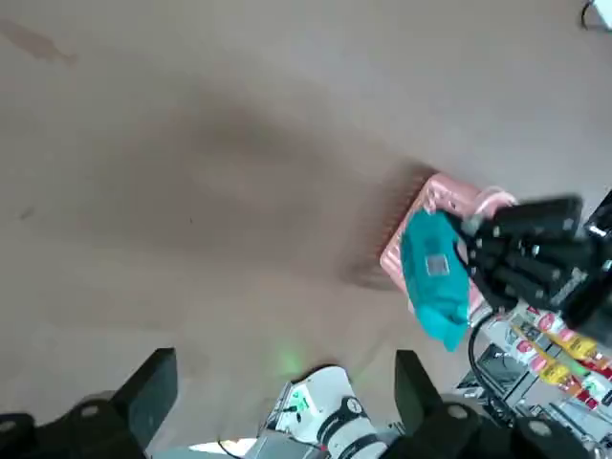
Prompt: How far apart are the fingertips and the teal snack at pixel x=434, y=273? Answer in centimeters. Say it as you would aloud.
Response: Twenty-nine centimetres

